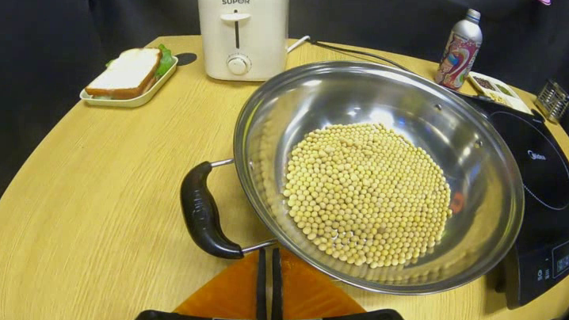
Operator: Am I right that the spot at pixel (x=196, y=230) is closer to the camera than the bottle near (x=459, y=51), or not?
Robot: yes
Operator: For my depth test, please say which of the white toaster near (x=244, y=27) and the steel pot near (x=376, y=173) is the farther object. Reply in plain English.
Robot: Out of the white toaster near (x=244, y=27) and the steel pot near (x=376, y=173), the one further from the camera is the white toaster.
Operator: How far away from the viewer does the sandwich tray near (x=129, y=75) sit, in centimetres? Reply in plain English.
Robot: Relative to the camera, the sandwich tray near (x=129, y=75) sits at a depth of 29.4 cm.
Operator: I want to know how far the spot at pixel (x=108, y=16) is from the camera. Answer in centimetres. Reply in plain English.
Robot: The spot at pixel (x=108, y=16) is at a depth of 43.8 cm.
